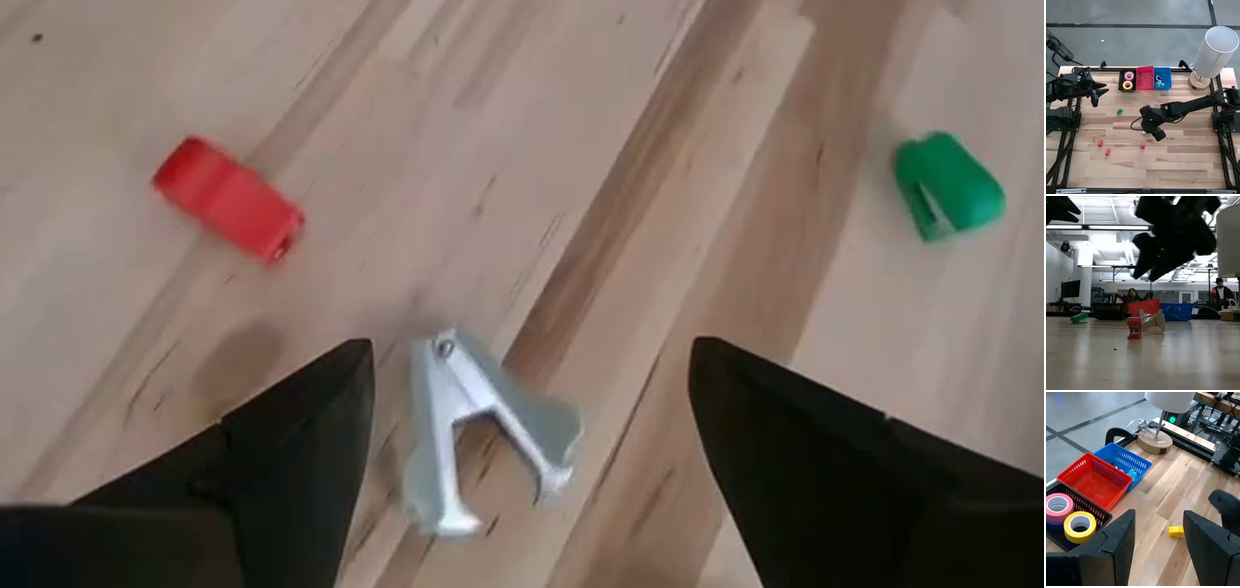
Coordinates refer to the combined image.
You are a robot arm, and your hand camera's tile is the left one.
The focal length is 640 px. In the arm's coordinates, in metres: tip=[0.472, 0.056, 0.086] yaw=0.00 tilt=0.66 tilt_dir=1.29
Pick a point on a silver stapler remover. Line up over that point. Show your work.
Silver stapler remover: pixel (454, 383)
Going straight down, the gripper lands at: (463, 388)
Error right in the image ≈ -0.002 m
Error up in the image ≈ 0.002 m
Image right, in the arm's axes = (cos(yaw), sin(yaw)) = (cos(0.00), sin(0.00)) = (1.000, 0.000)
Image up, in the arm's axes = (-sin(yaw), cos(yaw)) = (0.000, 1.000)
Move = error right * image right + error up * image up = -0.002 * (1.000, 0.000) + 0.002 * (0.000, 1.000) = (-0.002, 0.002) m
Goal = tip + move = (0.472, 0.056) + (-0.002, 0.002) = (0.470, 0.058) m
Length of the move = sqrt((-0.002)^2 + 0.002^2) = 0.003 m
Lined up already (within 0.02 m)? 0.003 < 0.02, so yes
